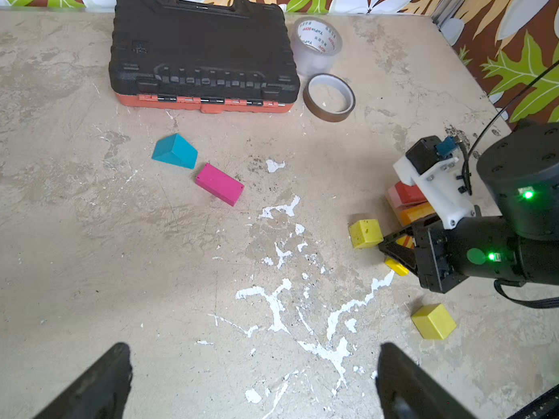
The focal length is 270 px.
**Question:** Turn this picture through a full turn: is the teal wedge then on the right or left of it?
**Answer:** Left.

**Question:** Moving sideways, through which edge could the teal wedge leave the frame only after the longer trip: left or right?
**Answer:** Right.

